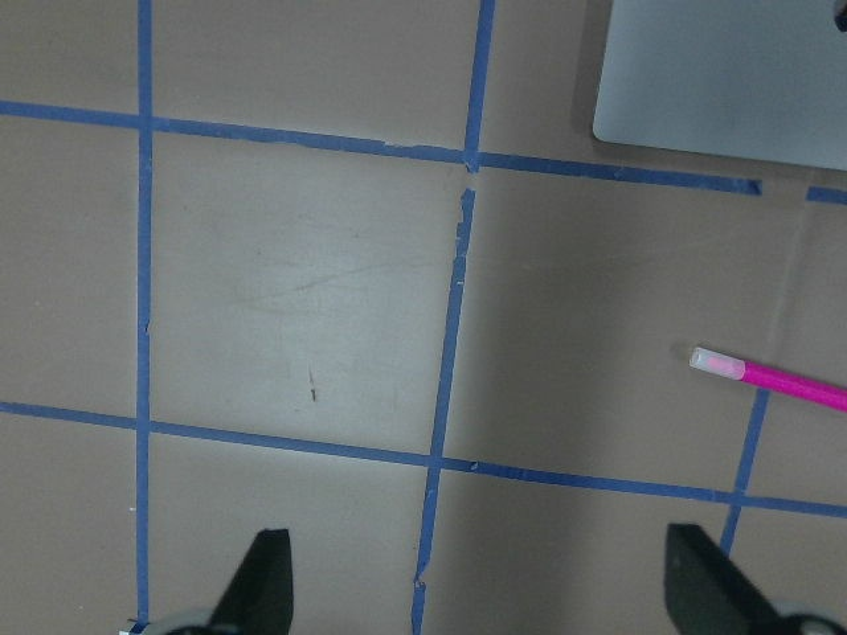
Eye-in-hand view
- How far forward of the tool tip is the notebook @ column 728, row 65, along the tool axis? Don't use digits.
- twenty-seven centimetres
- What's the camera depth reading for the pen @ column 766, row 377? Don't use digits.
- forty-five centimetres
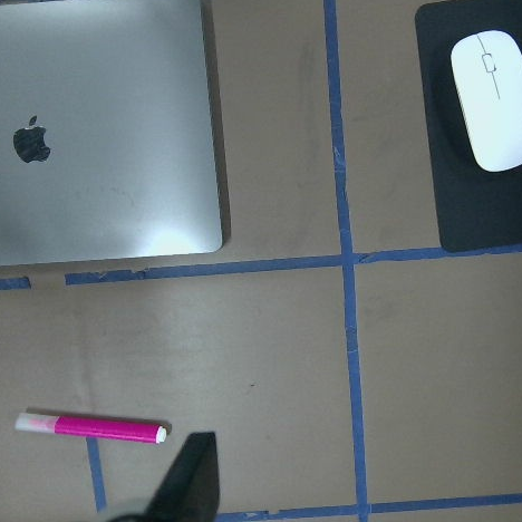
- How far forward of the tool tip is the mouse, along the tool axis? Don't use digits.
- twenty-seven centimetres
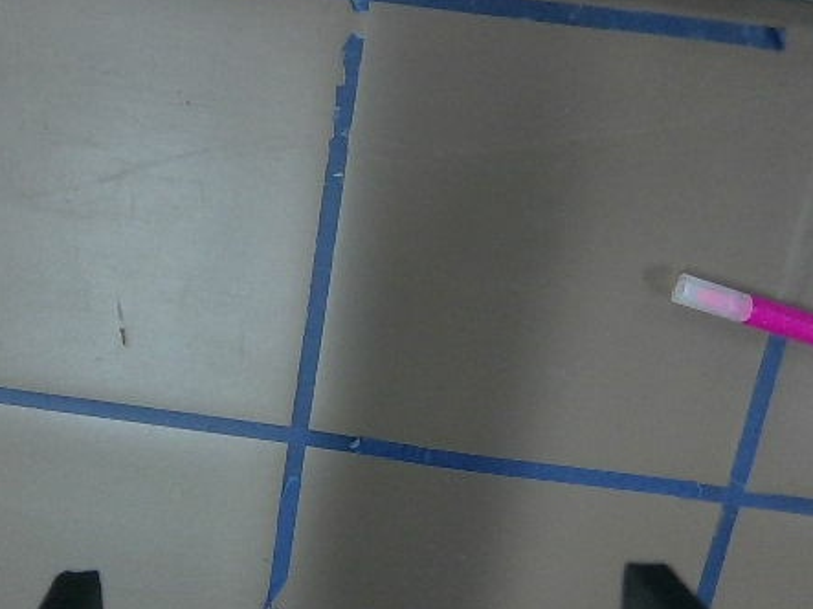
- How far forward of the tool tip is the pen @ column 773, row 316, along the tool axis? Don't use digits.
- twenty-seven centimetres
